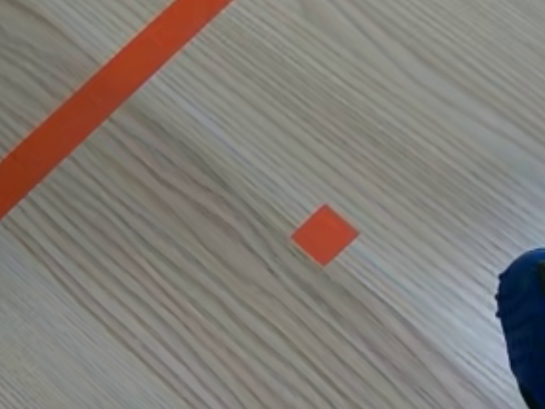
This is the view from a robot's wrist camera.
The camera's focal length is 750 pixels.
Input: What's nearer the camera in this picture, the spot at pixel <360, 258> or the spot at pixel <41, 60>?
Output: The spot at pixel <360, 258>.
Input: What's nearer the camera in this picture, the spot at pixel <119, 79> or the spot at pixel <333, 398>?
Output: The spot at pixel <333, 398>.
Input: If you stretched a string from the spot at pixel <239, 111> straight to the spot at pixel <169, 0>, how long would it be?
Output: 6.7 centimeters.
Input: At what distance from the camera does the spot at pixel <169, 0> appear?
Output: 34.7 centimeters.
